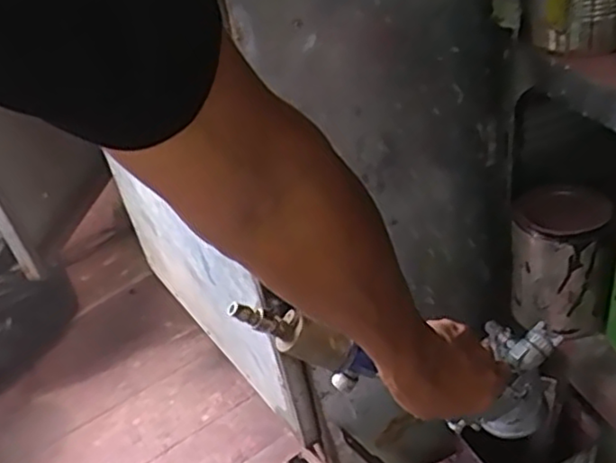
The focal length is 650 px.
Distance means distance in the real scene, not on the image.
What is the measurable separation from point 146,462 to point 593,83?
1.059 m

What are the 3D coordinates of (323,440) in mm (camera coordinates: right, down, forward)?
(20, 263, 805)

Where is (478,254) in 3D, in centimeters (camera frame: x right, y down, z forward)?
(19.9, 2.7, 74.2)

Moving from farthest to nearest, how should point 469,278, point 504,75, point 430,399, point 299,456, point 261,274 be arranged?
point 299,456 > point 469,278 > point 504,75 > point 430,399 > point 261,274

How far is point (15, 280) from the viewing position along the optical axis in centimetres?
152.5

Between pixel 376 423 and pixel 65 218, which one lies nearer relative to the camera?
pixel 376 423

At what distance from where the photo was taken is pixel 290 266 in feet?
1.190

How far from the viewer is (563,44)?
53.9 cm

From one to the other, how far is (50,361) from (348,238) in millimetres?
1352

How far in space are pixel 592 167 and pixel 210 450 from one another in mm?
847

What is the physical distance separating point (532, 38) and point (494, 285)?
0.301m

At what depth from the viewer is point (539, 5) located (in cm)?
54.3

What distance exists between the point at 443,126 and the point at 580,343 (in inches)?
10.88

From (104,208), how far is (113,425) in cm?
84.8

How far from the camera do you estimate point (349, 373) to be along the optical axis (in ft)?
1.775

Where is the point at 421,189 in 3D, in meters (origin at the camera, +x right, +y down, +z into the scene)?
(0.122, -0.044, 0.692)

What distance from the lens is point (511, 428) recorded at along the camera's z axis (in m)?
0.681

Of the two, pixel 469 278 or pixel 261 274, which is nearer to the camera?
pixel 261 274

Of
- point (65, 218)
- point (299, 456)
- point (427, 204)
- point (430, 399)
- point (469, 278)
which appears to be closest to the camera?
point (430, 399)

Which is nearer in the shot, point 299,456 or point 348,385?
point 348,385

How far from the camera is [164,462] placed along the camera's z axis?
3.991 ft

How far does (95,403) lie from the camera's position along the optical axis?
140.7 cm

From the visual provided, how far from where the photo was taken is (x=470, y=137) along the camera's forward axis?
2.205 feet
